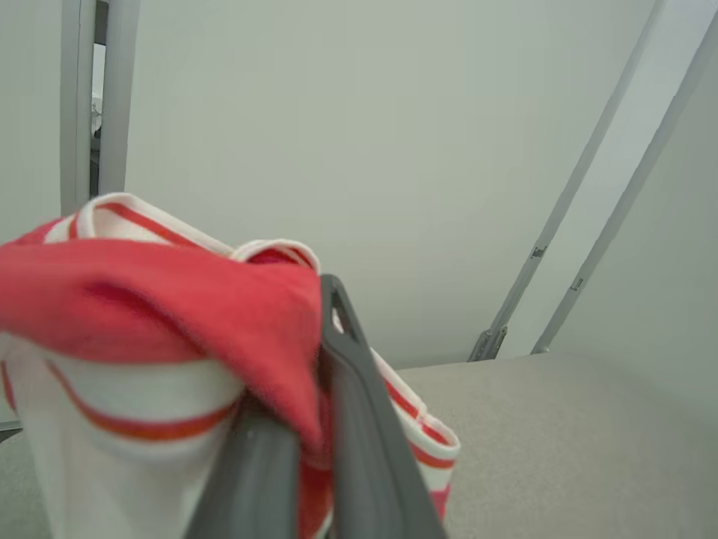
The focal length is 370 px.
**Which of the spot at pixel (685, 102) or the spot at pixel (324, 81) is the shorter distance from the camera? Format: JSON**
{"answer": "spot at pixel (324, 81)"}

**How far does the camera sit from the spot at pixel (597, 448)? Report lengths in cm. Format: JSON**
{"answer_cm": 58.0}

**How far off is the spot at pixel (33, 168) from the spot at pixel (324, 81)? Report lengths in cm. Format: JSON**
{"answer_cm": 41.6}

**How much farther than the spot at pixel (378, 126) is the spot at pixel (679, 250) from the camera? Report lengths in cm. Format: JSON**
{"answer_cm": 16.2}

